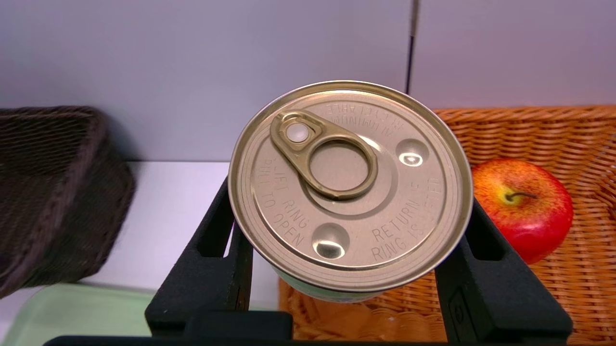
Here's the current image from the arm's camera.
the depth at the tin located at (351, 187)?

8.9 cm.

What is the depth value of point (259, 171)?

9.3 cm.

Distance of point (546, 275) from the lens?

25.6 cm.

